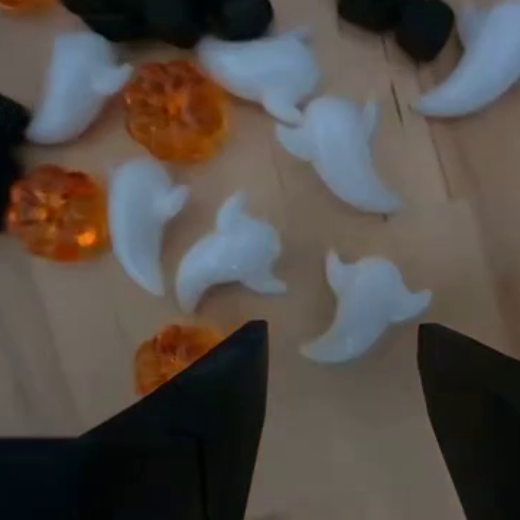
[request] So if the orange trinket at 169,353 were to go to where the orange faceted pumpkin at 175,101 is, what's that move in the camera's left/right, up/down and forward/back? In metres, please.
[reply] right 0.004 m, up 0.061 m, back 0.007 m
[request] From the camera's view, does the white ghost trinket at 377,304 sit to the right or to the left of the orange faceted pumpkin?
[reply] right
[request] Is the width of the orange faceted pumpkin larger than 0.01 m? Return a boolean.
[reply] true
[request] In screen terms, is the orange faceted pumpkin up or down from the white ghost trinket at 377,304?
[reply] up
